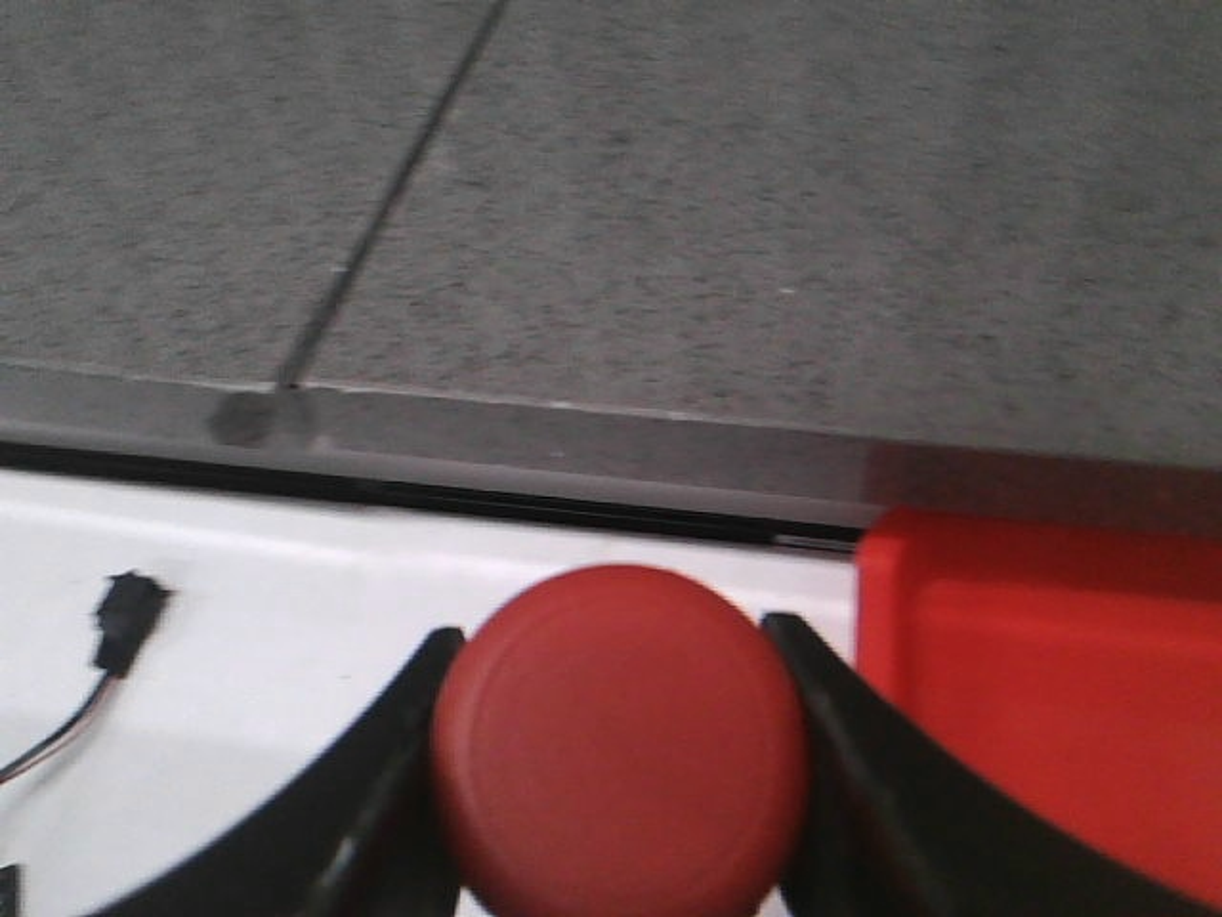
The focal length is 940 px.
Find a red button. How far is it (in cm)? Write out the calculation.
Location: (621, 772)
Edge pixels: (434, 741), (804, 741)
Apparent size = 804 - 434 = 370 px
Physical size ~ 3.5 cm
Distance = focal length * physical size / apparent size = 940 * 3.5 / 370 = 8.9 cm
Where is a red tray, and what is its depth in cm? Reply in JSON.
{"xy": [1054, 650], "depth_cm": 33.7}
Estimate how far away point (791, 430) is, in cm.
30.0
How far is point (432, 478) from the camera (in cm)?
39.6
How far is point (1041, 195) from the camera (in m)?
0.350
